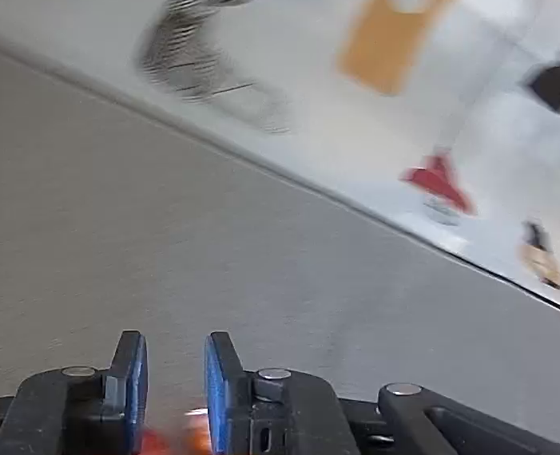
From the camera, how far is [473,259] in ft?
1.61

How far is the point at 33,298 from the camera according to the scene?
26.4cm

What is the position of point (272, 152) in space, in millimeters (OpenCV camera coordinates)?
(-5, -54, 426)

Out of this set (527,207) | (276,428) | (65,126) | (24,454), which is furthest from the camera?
(527,207)

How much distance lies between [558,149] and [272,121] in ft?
1.01

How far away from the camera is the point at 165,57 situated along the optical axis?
41.4 centimetres

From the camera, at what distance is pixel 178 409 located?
0.28 meters

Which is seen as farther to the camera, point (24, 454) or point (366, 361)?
point (366, 361)

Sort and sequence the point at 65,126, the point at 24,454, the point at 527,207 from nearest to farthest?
the point at 24,454
the point at 65,126
the point at 527,207

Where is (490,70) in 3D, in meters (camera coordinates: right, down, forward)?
(0.193, -0.137, 0.501)

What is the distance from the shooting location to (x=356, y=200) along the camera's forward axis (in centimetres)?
44.7

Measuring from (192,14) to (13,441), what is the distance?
1.324 ft

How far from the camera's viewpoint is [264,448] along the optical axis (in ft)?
0.34

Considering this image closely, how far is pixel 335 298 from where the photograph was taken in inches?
14.86

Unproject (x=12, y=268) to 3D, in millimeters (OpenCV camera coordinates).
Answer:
(-128, 21, 266)

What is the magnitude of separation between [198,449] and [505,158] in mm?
422

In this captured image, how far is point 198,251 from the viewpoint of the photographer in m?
0.34

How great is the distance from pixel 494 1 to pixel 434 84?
93 mm

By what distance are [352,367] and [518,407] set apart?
16.4cm

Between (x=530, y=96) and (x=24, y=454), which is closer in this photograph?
(x=24, y=454)

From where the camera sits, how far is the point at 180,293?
1.033ft

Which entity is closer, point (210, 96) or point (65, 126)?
point (65, 126)

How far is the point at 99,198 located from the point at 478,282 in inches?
12.36
